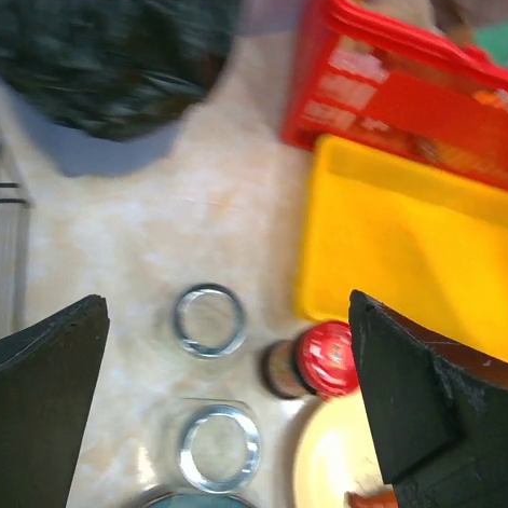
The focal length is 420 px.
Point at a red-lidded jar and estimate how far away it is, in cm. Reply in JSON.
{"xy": [315, 362], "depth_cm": 35.6}
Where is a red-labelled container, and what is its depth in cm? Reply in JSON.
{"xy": [386, 84], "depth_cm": 44.8}
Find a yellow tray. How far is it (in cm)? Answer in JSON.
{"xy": [458, 254], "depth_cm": 60.0}
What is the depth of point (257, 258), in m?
0.530
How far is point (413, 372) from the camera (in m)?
0.095
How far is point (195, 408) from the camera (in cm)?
45.1
